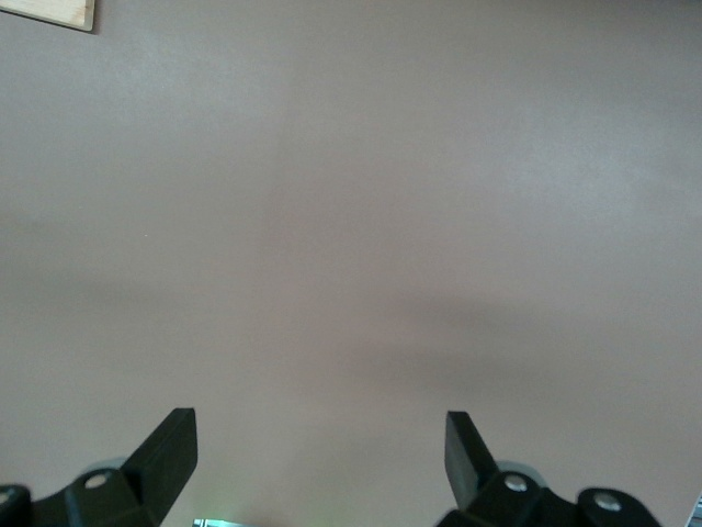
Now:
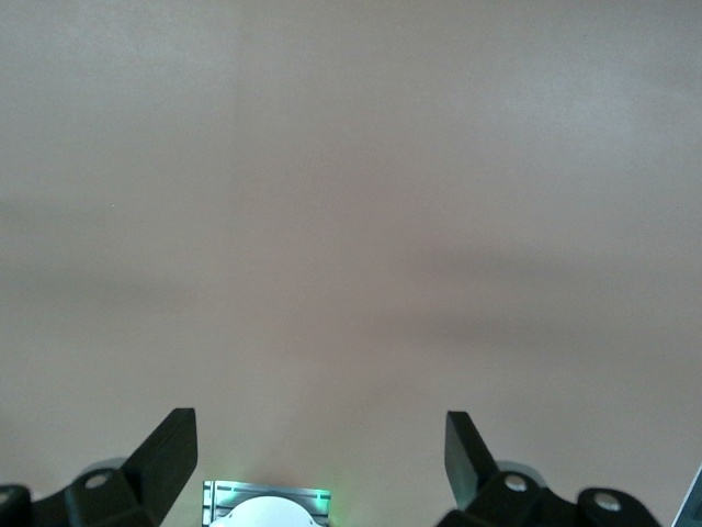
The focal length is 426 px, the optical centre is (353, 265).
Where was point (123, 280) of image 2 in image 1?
[144, 308]
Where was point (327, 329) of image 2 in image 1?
[338, 372]
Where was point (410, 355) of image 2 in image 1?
[415, 403]
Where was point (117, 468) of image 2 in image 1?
on the gripper
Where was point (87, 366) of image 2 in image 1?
[93, 390]
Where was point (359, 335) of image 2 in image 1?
[368, 380]
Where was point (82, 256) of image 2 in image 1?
[107, 281]
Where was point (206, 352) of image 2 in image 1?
[216, 386]
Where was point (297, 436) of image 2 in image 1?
[296, 477]
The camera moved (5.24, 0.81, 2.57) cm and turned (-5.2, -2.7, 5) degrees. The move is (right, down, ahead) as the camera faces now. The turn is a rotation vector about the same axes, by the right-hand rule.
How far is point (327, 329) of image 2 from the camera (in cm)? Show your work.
Same point in image 1: (338, 372)
Lens distortion: small
With the camera's turn undone = (338, 372) rotated by (5.2, 2.7, -5) degrees = (366, 332)
Parallax in x = 366 - 327 = 39 px
Pixels from centre = 366 - 353 = 13 px
Depth = (focal length * move right - pixels from centre * move ahead) / parallax = (426 * 5.24 - 13 * 2.57) / 39 = (2232.24 - 33.41) / 39 = 2198.83 / 39 = 56.4 cm
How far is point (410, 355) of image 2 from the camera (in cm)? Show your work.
Same point in image 1: (415, 403)
Lens distortion: small
With the camera's turn undone = (415, 403) rotated by (5.2, 2.7, -5) degrees = (444, 356)
Parallax in x = 444 - 410 = 34 px
Pixels from centre = 444 - 353 = 91 px
Depth = (focal length * move right - pixels from centre * move ahead) / parallax = (426 * 5.24 - 91 * 2.57) / 34 = (2232.24 - 233.87) / 34 = 1998.37 / 34 = 58.8 cm
